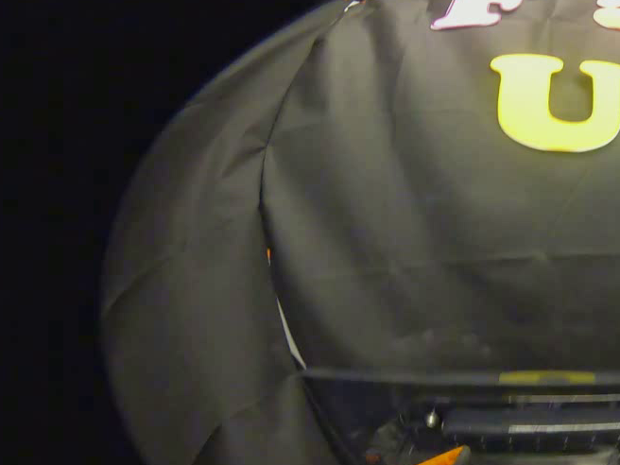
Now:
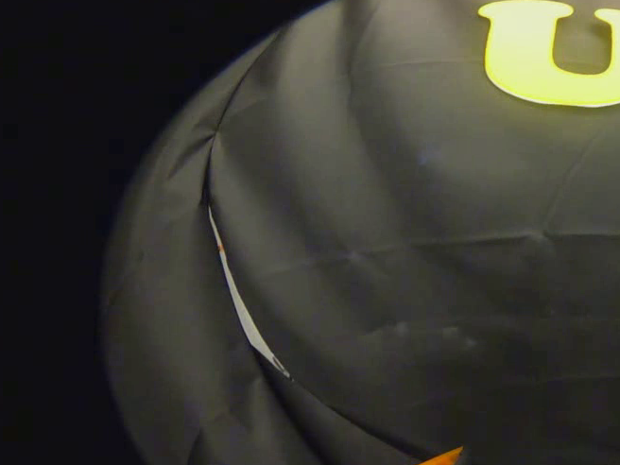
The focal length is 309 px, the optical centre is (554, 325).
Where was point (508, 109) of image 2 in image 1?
[516, 152]
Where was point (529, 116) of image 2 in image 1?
[533, 158]
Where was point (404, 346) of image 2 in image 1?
[428, 350]
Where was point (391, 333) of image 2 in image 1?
[419, 338]
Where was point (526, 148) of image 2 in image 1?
[531, 186]
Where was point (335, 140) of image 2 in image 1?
[381, 171]
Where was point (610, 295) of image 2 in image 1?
[601, 303]
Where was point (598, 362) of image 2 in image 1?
[596, 364]
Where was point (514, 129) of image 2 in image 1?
[522, 171]
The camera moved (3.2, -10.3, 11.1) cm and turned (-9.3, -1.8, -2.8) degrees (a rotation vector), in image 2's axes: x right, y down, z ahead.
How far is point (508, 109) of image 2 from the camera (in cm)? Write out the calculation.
Same point in image 1: (516, 152)
Lens distortion: too large to triangulate
Estimated depth: about 36.4 cm
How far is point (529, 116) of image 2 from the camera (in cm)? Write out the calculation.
Same point in image 1: (533, 158)
Lens distortion: too large to triangulate
Estimated depth: about 37.9 cm
